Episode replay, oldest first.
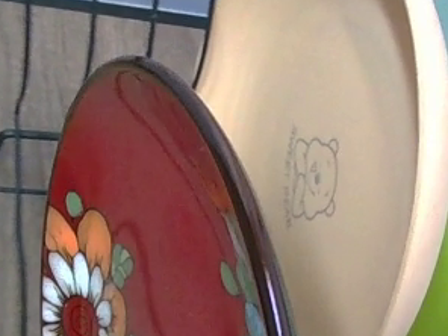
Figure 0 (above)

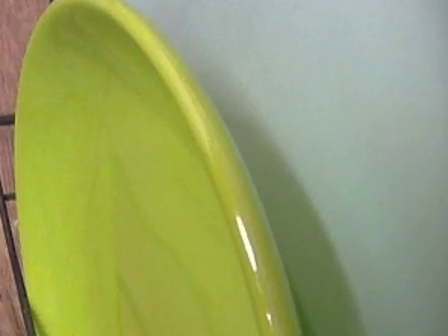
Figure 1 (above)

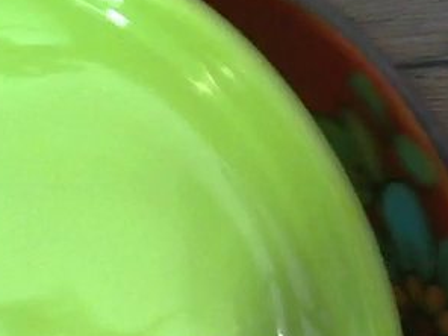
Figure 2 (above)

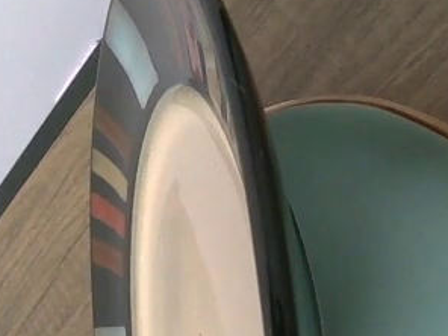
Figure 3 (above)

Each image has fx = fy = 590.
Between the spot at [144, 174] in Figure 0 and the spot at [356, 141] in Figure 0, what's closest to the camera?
the spot at [144, 174] in Figure 0

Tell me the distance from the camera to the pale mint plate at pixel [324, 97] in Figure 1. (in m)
0.111 meters

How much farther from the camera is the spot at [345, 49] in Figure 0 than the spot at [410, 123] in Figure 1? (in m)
0.120 meters

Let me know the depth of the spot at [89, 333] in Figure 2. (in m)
0.133 meters

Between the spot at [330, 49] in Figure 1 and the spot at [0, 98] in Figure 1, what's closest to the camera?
the spot at [330, 49] in Figure 1

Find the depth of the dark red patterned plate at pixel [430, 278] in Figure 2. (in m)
0.090 meters

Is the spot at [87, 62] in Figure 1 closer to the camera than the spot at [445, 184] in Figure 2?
no

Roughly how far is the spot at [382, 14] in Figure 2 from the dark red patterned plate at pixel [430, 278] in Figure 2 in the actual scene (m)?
0.045 meters

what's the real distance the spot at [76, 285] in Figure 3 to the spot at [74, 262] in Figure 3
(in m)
0.013 meters

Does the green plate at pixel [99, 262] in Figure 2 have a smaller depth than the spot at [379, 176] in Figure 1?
no

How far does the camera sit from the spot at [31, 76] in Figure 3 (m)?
0.372 meters

